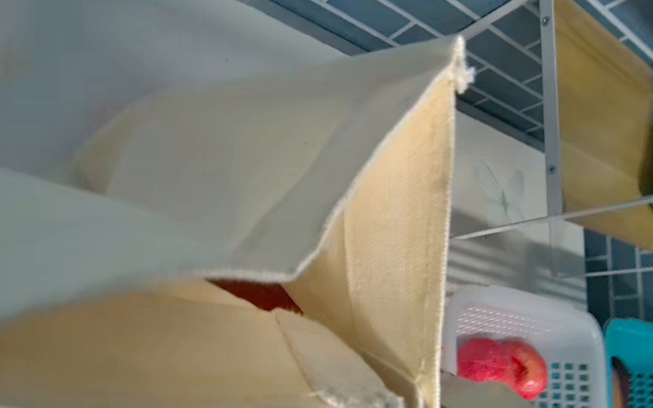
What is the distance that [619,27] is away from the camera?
22.00 inches

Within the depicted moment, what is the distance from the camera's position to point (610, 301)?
79.9 cm

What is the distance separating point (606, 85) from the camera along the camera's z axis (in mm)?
534

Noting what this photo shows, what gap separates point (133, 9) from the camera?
404 mm

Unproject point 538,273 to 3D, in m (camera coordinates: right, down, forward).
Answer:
(0.308, 0.100, 0.739)

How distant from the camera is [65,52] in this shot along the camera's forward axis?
36.4 cm

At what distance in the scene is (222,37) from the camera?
0.451 m

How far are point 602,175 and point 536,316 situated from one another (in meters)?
0.149

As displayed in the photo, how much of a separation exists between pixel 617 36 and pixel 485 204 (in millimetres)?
226

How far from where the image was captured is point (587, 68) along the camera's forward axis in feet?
1.692

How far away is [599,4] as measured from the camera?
52.3 cm

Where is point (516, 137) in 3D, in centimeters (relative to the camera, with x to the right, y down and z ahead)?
(27.8, -8.7, 76.4)

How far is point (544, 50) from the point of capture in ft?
1.579

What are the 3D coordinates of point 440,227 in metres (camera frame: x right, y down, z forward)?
(0.029, 0.007, 0.130)
